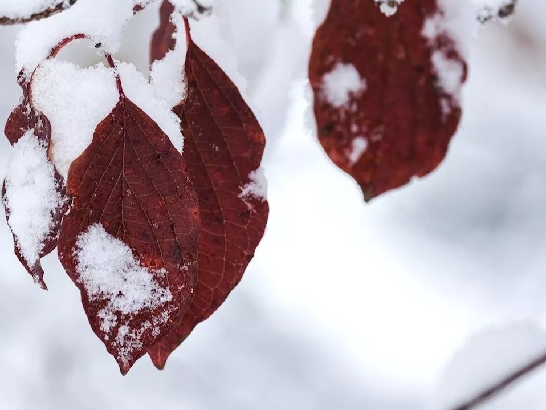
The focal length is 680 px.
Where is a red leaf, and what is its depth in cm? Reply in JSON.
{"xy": [219, 188], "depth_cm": 14.3}
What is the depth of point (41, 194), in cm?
13.6
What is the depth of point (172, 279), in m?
0.132
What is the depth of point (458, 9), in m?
0.113
